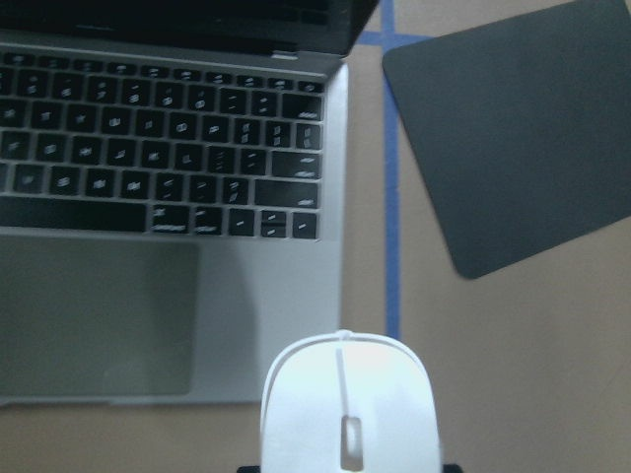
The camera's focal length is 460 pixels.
Which is at less depth: the spot at pixel column 303, row 237 or the spot at pixel column 563, row 110?

The spot at pixel column 303, row 237.

how far away is the spot at pixel column 534, row 69 from the camera in this shot

32.3 centimeters.

Camera distance of the spot at pixel column 146, row 148?

26.4 centimeters.

Camera-to-spot at pixel column 405, row 178 range?

29.7 centimeters.

Please tell me the depth of the spot at pixel column 582, row 389 as seen from the camera.

30.2 centimeters.

What distance is the spot at pixel column 334, row 159 from the camera at?

28.6 centimeters.

how far is it the spot at pixel column 334, row 159 to the spot at pixel column 563, row 110

17.3 centimeters.

